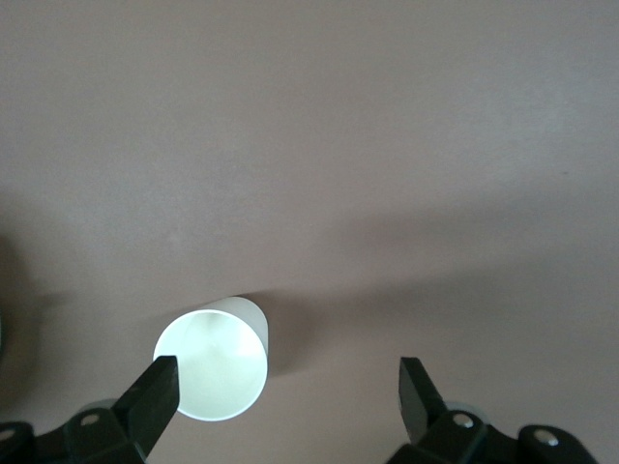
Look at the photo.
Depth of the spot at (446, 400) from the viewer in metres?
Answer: about 0.335 metres
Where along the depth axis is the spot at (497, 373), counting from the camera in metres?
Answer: about 0.333 metres
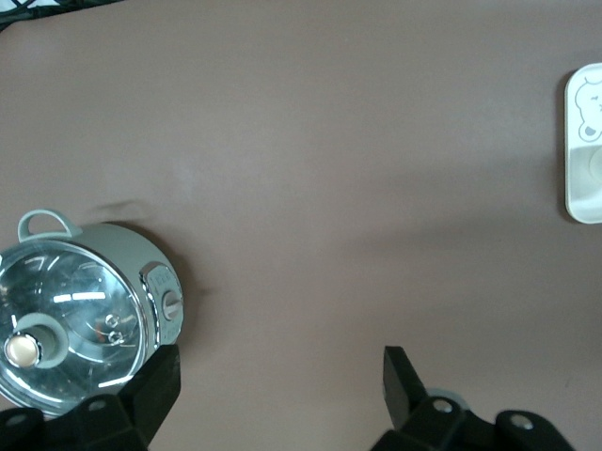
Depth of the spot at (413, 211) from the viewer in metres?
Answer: about 0.550 metres
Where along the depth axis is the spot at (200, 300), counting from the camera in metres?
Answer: about 0.592 metres
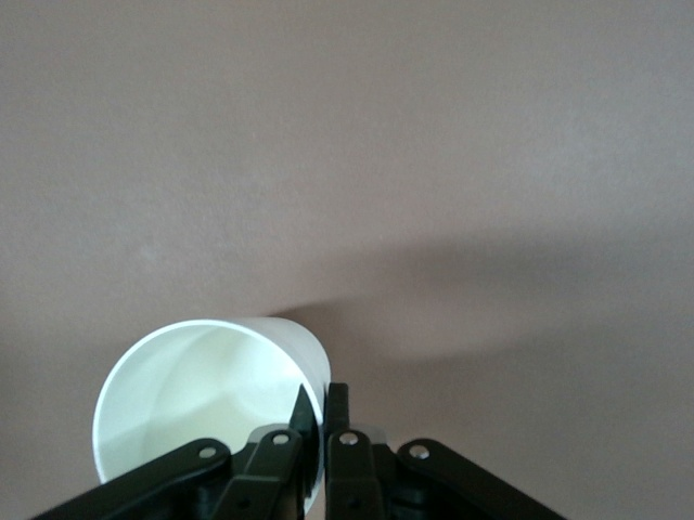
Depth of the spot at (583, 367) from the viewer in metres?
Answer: about 0.217 metres
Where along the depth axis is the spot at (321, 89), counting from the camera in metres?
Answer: about 0.211 metres
